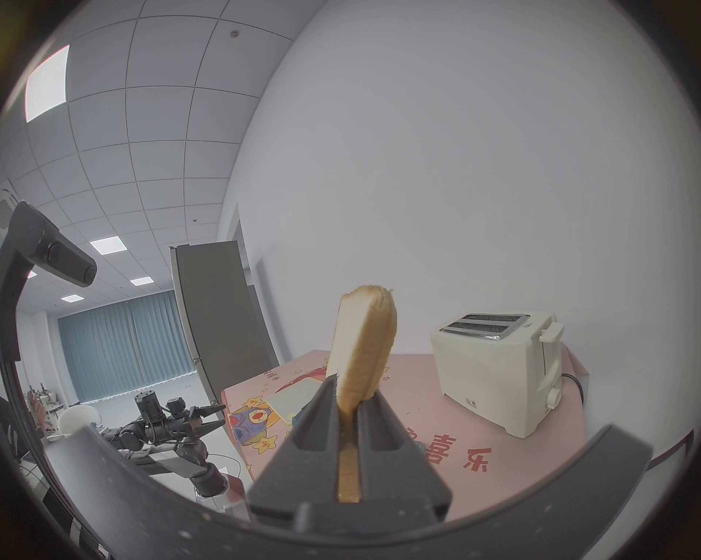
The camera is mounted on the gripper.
Please estimate how far the spot at (414, 224) lies from the spot at (273, 342).
[A] 167 cm
[B] 112 cm
Answer: [A] 167 cm
Please estimate how far the spot at (288, 175) lies from the spot at (455, 247).
[A] 13 cm
[B] 103 cm
[C] 51 cm
[D] 26 cm
Answer: [B] 103 cm
Please estimate how far the spot at (320, 430) lies from the spot at (263, 316).
[A] 93 cm
[B] 401 cm
[C] 193 cm
Answer: [C] 193 cm
Depth of the spot at (288, 175) from the viewer?
[A] 17 cm
[B] 31 cm
[C] 103 cm
[D] 56 cm
Answer: [C] 103 cm
From where this photo was taken, how far away is the spot at (263, 316)?
[A] 326 cm
[B] 605 cm
[C] 176 cm
Answer: [C] 176 cm
what depth is the spot at (421, 324) at
[A] 186 cm
[B] 329 cm
[C] 105 cm
[D] 59 cm
Answer: [D] 59 cm
